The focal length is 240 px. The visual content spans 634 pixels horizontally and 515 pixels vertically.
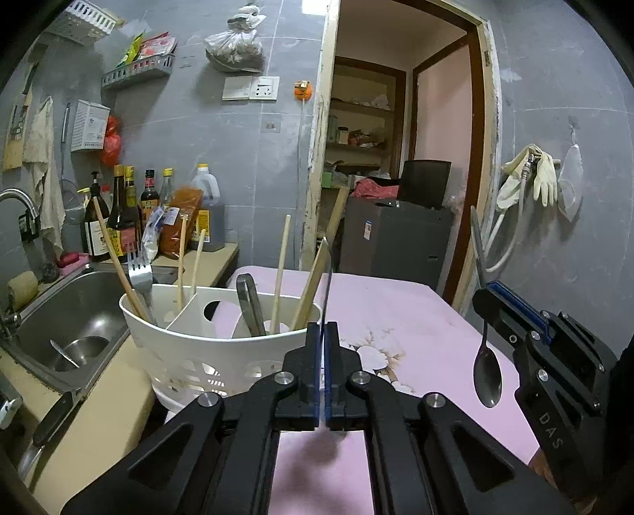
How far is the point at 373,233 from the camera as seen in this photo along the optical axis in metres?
1.221

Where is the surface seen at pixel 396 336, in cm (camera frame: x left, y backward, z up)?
(-13.0, -37.8, -11.4)

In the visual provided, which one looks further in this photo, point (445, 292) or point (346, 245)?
point (346, 245)

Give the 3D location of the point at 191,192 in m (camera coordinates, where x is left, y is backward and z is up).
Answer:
(0.355, -0.595, 0.211)

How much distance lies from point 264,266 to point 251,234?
0.115 metres

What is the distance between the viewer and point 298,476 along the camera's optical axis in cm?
15.6

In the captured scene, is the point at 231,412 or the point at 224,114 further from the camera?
the point at 224,114

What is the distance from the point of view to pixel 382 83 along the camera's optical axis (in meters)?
1.693

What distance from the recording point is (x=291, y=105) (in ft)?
2.041

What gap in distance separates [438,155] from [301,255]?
1230 mm

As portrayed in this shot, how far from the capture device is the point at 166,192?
641 mm

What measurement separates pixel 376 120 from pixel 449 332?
207.5cm

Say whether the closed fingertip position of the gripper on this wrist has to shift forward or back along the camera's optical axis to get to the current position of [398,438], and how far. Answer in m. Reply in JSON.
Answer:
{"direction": "back", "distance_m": 0.079}

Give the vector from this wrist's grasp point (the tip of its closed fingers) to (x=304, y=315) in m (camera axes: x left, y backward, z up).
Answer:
(0.011, -0.071, -0.006)

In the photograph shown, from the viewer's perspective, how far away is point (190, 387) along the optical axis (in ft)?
0.577

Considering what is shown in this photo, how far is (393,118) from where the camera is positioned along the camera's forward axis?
1.757 m

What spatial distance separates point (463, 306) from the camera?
3.192 ft

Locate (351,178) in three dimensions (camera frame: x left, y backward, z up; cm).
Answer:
(-27.5, -190.1, 73.0)

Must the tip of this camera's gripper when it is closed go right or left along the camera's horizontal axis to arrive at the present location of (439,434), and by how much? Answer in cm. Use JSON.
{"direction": "right", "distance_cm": 3.4}

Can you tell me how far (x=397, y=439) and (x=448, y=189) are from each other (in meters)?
1.517

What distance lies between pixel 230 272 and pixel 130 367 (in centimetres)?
46.7

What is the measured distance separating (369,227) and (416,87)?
1.432 meters

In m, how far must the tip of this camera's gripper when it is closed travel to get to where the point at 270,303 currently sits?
0.098

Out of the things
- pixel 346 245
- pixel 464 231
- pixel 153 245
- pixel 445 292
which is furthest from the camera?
pixel 346 245

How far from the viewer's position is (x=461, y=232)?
971 millimetres

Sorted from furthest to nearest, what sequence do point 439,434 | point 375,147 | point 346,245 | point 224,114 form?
1. point 375,147
2. point 346,245
3. point 224,114
4. point 439,434

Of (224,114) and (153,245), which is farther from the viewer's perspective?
(224,114)
